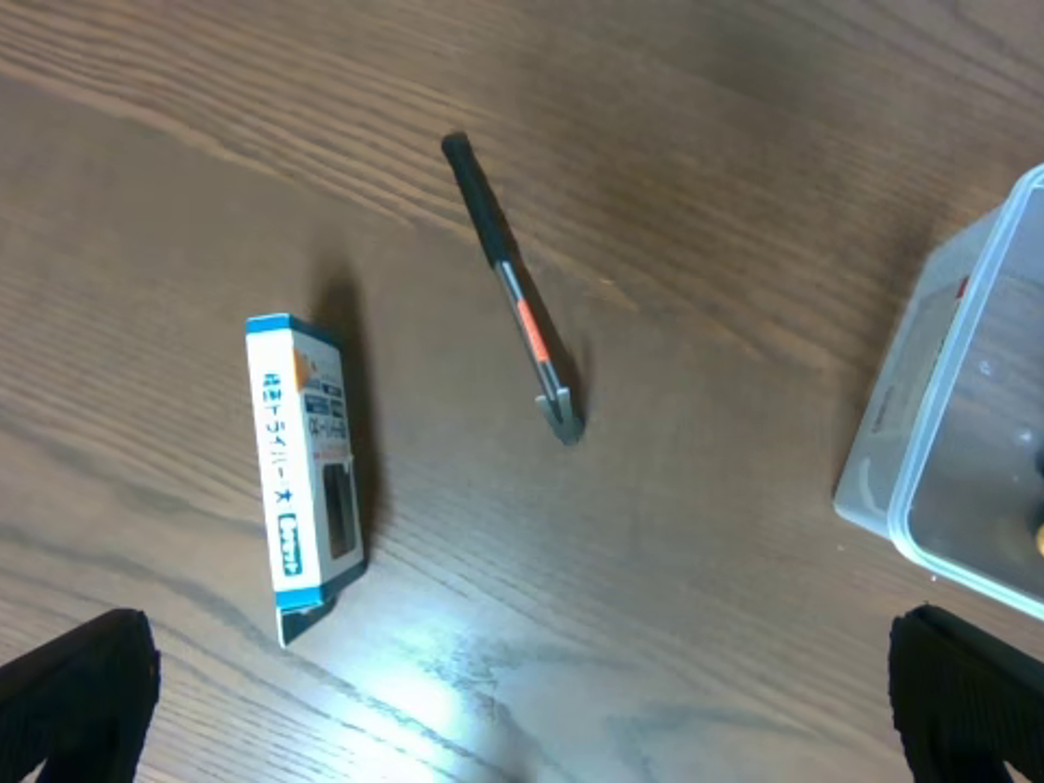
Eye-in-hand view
Need to know how long the blue-and-white box at (292, 351) is before moving on.
~130 millimetres

